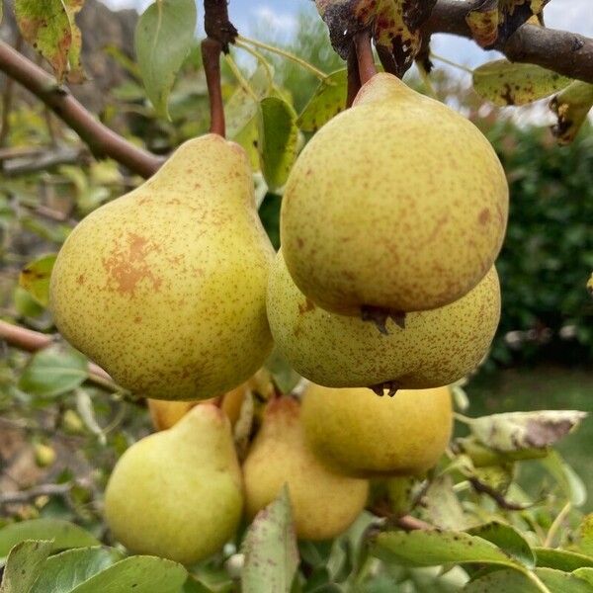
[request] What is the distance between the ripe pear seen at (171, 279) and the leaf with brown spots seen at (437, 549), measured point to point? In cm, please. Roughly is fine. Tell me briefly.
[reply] Just about 14 centimetres.
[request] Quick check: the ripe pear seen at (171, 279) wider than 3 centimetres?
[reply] Yep
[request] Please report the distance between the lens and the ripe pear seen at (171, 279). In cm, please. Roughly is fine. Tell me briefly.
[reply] The camera is 40 centimetres from the ripe pear seen at (171, 279).
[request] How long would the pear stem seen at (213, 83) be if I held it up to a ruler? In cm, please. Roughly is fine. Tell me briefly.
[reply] Looks like 4 centimetres.
